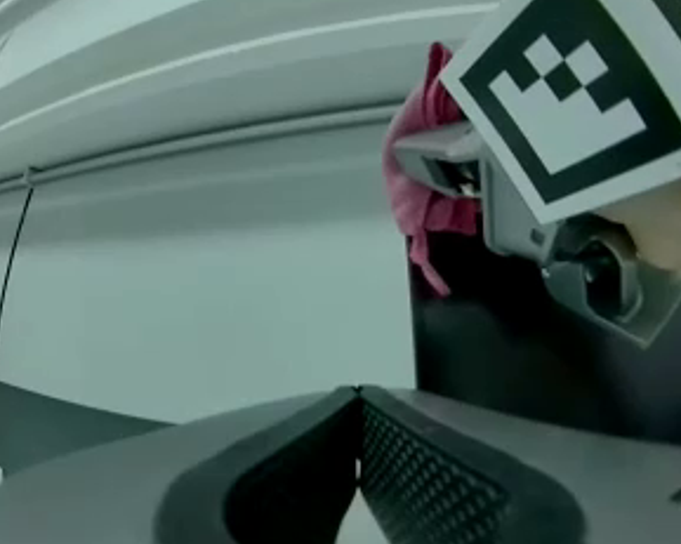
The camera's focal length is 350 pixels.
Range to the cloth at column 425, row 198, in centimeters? ~23.5 centimeters.
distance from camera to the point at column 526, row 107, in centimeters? ~8.7 centimeters.
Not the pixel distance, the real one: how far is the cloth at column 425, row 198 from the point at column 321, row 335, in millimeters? ~621 millimeters.
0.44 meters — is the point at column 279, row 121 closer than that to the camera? Nope.
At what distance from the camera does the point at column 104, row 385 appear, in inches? ~36.3 inches.
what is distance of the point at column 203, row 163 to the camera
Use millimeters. ~1015 millimeters.
